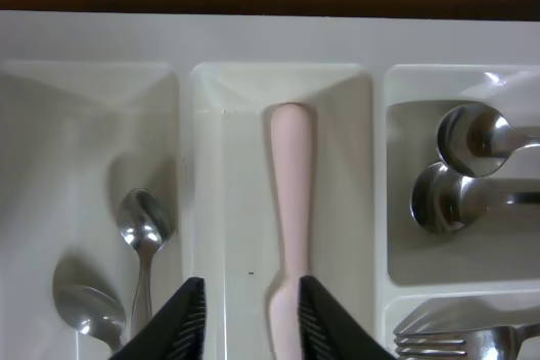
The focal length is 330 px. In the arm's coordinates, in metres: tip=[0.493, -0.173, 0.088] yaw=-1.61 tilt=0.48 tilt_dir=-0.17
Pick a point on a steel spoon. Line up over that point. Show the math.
Steel spoon: pixel (91, 312)
Where the gripper would land: (241, 240)
Gap right in the image ≈ -0.075 m
Gap up in the image ≈ -0.033 m
Image right, in the arm's axes = (cos(yaw), sin(yaw)) = (cos(-1.61), sin(-1.61)) = (-0.039, -0.999)
Image up, in the arm's axes = (-sin(yaw), cos(yaw)) = (0.999, -0.039)
Move = gap right · image right + gap up · image up = -0.075 · (-0.039, -0.999) + (-0.033) · (0.999, -0.039) = (-0.030, 0.076) m
Goal = tip + move = (0.493, -0.173) + (-0.030, 0.076) = (0.463, -0.097) m
Distance to move = √((-0.030)² + 0.076²) = 0.082 m
Lined up already (within 0.02 m)? 0.082 ≥ 0.02, so no
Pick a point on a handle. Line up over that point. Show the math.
Handle: pixel (290, 119)
Where the gripper would land: (241, 240)
Gap right in the image ≈ 0.026 m
Gap up in the image ≈ 0.068 m
Image right, in the arm's axes = (cos(yaw), sin(yaw)) = (cos(-1.61), sin(-1.61)) = (-0.039, -0.999)
Image up, in the arm's axes = (-sin(yaw), cos(yaw)) = (0.999, -0.039)
Move = gap right · image right + gap up · image up = 0.026 · (-0.039, -0.999) + 0.068 · (0.999, -0.039) = (0.067, -0.029) m
Goal = tip + move = (0.493, -0.173) + (0.067, -0.029) = (0.560, -0.202) m
Distance to move = √(0.067² + (-0.029)²) = 0.073 m
Lined up already (within 0.02 m)? 0.073 ≥ 0.02, so no
